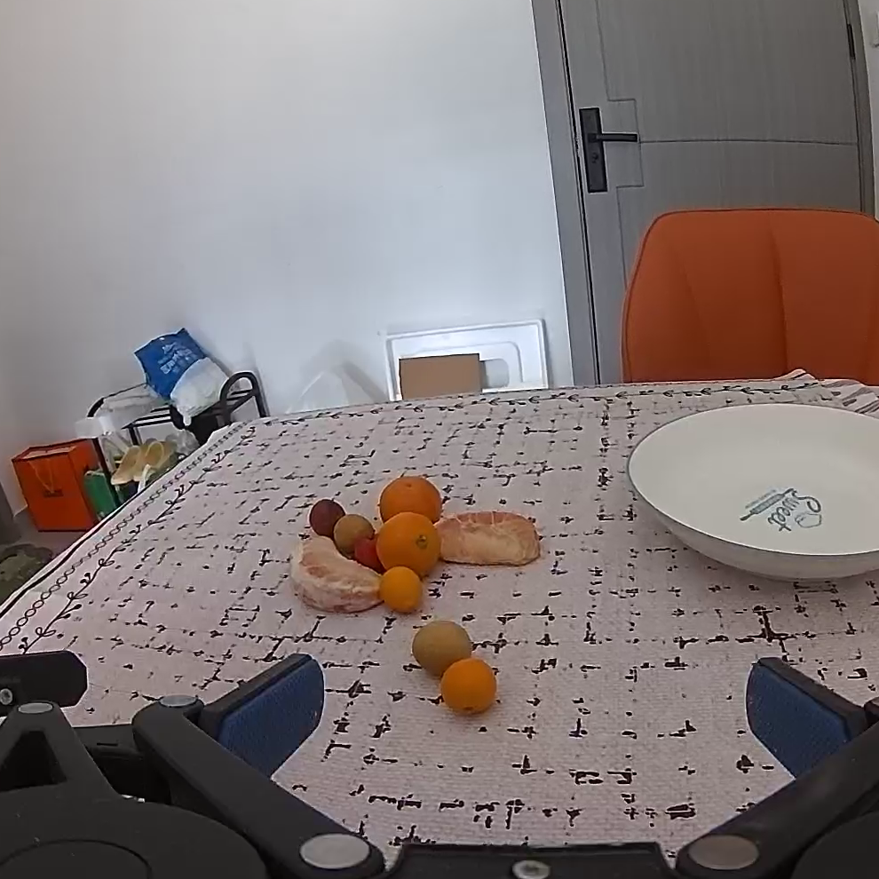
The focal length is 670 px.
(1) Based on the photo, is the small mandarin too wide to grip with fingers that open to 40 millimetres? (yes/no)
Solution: No
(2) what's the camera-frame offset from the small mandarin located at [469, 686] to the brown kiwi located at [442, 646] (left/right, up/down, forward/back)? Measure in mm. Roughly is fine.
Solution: Left by 14 millimetres / up by 12 millimetres / forward by 24 millimetres
